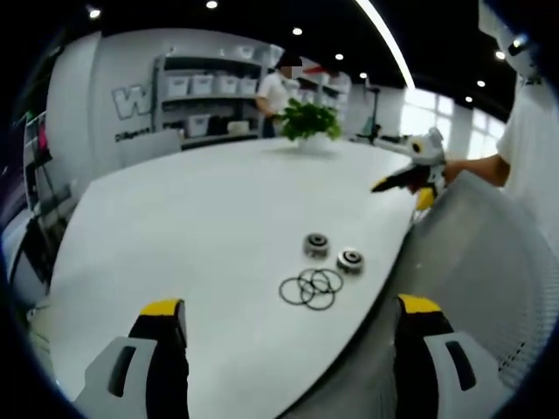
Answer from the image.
The estimated depth of the spot at (265, 333) from the camera is 170 millimetres.
Checking the spot at (248, 230) against the spot at (284, 291), the one with less depth is the spot at (284, 291).
The distance between the camera and the spot at (272, 58) comes out to 2072 millimetres.
The distance of the spot at (233, 156) from the spot at (248, 230) is about 626 millimetres.
